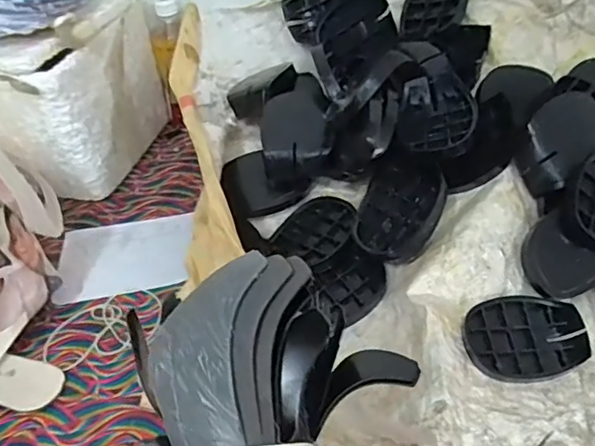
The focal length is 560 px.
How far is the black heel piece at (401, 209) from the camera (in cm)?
60.7
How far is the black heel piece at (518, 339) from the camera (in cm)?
55.0
